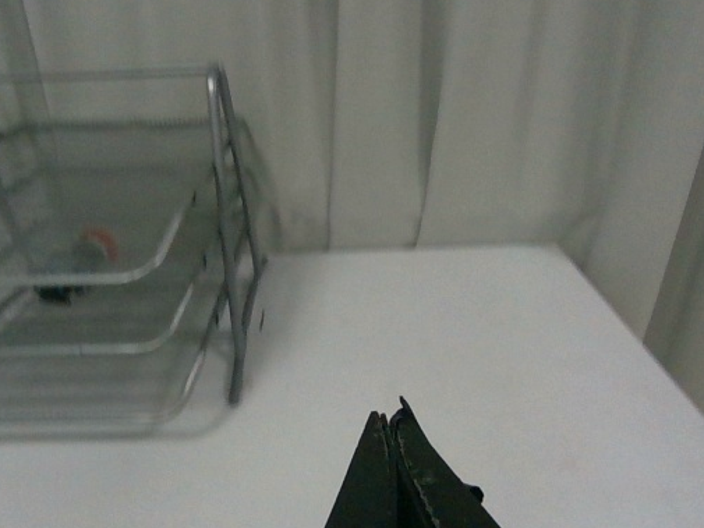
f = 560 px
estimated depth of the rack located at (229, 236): 49cm
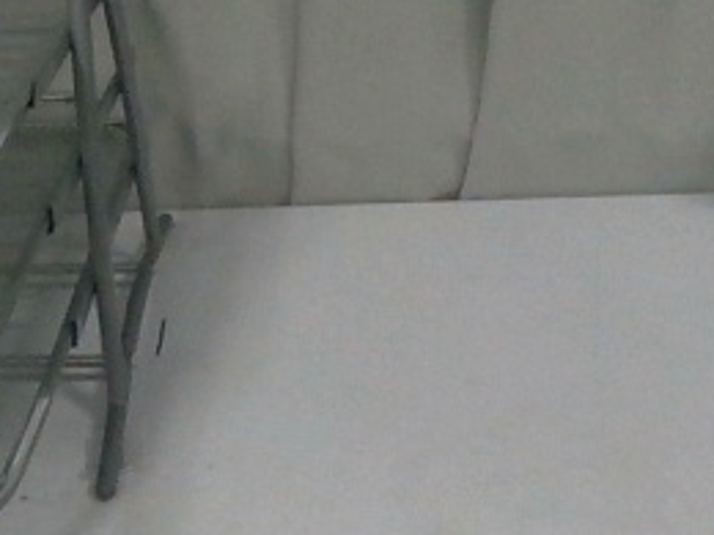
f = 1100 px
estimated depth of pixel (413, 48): 69cm
